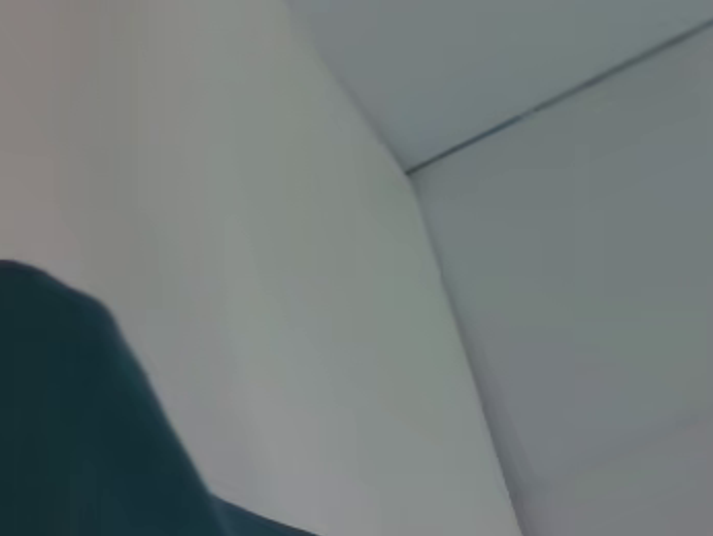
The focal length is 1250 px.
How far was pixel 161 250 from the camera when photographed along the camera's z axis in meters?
0.568

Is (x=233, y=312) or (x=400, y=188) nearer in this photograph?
(x=233, y=312)

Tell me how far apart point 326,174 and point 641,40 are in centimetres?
41.5

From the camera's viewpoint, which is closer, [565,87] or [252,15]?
[252,15]

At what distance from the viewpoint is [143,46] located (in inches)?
26.41

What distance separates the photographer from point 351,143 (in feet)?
3.575

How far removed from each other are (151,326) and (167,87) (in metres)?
0.202

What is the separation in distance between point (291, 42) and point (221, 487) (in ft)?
1.920

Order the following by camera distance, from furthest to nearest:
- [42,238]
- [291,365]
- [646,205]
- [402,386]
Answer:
[646,205] → [402,386] → [291,365] → [42,238]

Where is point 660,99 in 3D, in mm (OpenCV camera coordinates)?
(288, -160, 1176)

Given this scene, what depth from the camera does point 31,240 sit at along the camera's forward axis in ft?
1.506

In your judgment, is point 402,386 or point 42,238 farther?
point 402,386

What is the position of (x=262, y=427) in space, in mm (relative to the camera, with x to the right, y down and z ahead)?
(-43, 74, 585)

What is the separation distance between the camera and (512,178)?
3.999ft

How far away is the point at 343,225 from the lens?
0.918 metres

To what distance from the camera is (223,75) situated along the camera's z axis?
31.29 inches

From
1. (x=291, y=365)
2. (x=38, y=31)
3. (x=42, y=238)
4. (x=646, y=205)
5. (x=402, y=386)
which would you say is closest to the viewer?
(x=42, y=238)

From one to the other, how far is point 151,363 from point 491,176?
2.521 feet

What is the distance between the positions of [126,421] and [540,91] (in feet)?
3.080

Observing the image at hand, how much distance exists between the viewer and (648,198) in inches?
44.46

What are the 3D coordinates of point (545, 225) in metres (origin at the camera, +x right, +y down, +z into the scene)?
(0.178, -0.040, 1.173)

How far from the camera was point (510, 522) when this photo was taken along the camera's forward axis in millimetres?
1006

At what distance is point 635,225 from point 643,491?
251mm
